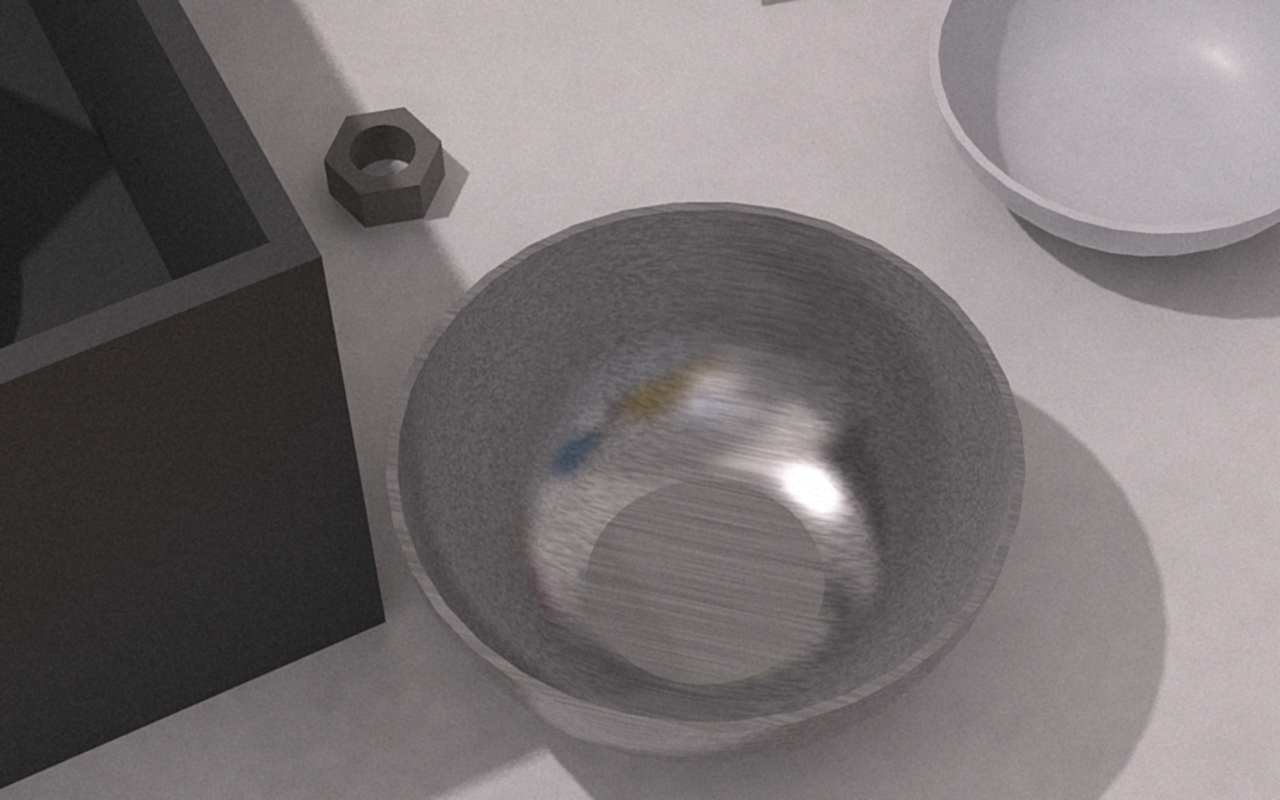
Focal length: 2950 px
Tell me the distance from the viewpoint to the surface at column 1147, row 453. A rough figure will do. 87 cm.
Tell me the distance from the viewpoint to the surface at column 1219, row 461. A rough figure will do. 87 cm.
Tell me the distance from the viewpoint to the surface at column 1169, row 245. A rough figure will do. 87 cm.
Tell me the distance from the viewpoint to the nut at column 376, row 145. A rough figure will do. 93 cm.
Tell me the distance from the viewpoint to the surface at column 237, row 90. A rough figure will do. 95 cm.
